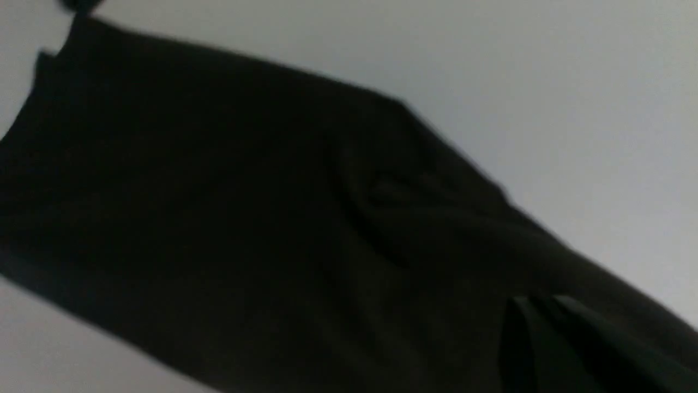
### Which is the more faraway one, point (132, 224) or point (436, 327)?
point (132, 224)

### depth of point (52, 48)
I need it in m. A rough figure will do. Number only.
0.47

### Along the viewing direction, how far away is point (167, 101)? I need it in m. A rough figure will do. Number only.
0.42

